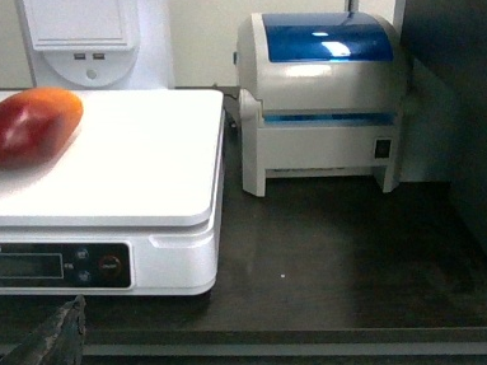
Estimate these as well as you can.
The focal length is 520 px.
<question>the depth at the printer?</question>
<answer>The printer lies at roughly 19.8 in from the camera.</answer>
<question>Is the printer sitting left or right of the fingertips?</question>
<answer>Relative to the gripper, the printer is on the right.</answer>
